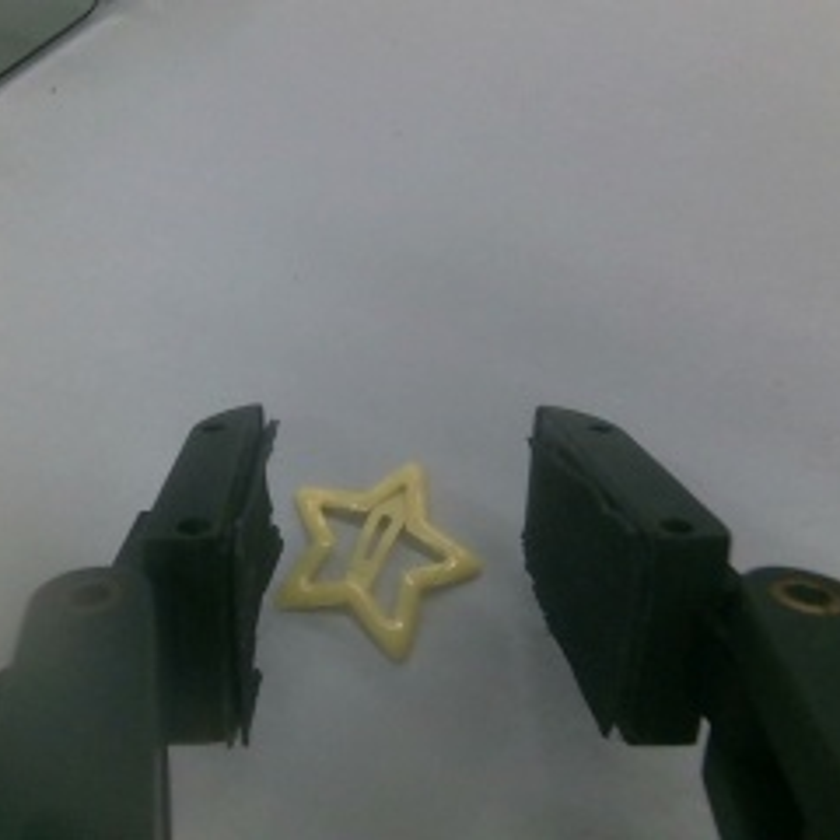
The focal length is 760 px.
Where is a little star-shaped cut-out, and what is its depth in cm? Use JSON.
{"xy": [390, 502], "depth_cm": 11.9}
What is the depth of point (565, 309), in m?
0.14
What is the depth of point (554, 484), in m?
0.09
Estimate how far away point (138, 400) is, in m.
0.13
